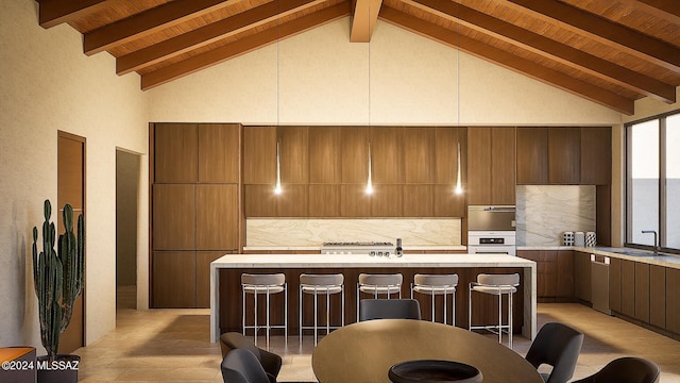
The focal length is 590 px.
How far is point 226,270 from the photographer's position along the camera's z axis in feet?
21.7

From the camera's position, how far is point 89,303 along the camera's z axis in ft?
20.4

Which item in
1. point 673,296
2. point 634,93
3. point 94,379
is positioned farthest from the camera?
point 634,93

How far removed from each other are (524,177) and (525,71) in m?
1.57

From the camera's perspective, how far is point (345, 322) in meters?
6.56

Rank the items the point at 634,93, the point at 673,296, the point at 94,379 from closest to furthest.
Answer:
the point at 94,379
the point at 673,296
the point at 634,93

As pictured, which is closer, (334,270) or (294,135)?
(334,270)

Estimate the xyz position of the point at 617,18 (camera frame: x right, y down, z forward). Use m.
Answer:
(2.78, -1.73, 5.91)

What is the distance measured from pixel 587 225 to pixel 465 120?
8.69 feet

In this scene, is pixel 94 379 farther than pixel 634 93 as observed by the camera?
No

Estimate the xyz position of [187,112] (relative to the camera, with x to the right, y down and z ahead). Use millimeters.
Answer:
(-2167, -1125, 8398)

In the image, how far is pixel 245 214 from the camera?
29.7ft

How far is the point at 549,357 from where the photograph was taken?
144 inches

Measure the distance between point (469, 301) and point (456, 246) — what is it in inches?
102

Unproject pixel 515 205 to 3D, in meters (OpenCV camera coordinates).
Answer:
(2.62, 0.21, 8.80)

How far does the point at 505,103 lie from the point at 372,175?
218 cm

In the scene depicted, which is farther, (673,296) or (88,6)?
(673,296)

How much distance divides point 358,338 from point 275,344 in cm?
294

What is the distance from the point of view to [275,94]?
332 inches

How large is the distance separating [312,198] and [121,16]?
402 centimetres

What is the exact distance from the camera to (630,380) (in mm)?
2844

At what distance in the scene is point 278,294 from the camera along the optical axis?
21.5 ft

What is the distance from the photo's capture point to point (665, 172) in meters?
7.52
